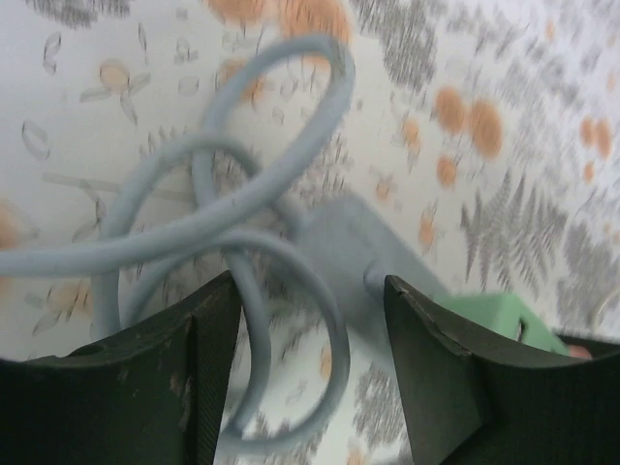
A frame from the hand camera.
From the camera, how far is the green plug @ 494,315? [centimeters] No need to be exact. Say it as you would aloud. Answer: Twelve centimetres.
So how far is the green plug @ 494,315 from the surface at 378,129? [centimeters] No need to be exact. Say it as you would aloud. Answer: Twelve centimetres.
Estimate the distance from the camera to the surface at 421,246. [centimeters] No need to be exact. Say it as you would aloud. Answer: Twenty-two centimetres.
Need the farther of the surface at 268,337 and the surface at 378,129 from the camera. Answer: The surface at 378,129.
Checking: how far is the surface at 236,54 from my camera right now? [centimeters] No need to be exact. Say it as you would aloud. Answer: Sixteen centimetres.
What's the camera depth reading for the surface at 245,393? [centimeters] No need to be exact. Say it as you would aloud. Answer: Fifteen centimetres.
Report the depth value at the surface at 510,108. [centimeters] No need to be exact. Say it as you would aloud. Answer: Twenty-eight centimetres.
